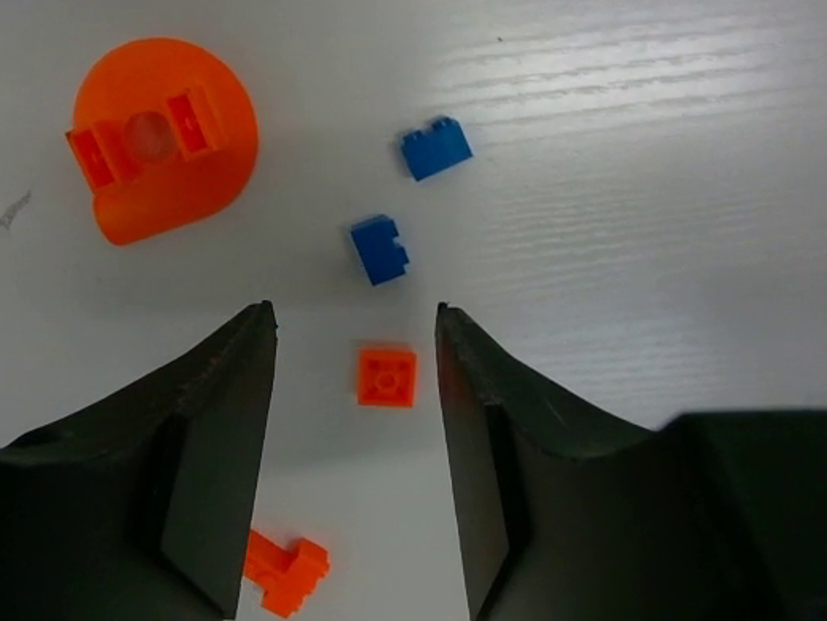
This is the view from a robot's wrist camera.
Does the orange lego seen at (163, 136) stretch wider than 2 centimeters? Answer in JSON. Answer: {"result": true}
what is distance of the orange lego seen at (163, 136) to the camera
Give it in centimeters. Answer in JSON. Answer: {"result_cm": 15.1}
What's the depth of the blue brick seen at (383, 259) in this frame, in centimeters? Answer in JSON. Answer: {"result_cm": 16.5}
